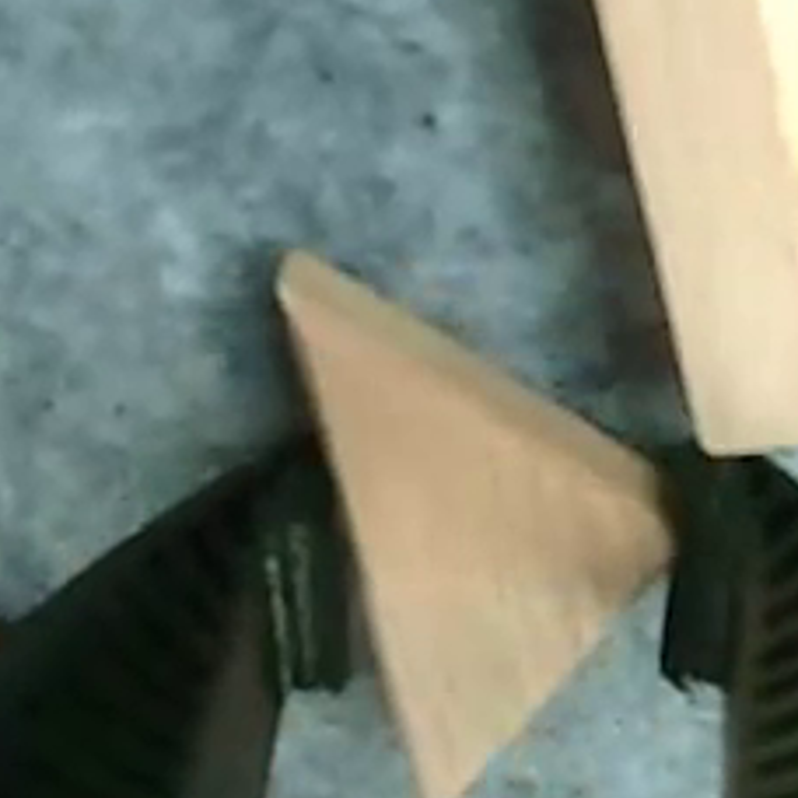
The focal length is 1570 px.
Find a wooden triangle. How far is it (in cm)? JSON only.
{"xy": [467, 530], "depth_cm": 11.0}
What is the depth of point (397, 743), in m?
0.132
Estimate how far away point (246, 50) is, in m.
0.105
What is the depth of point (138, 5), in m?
0.104
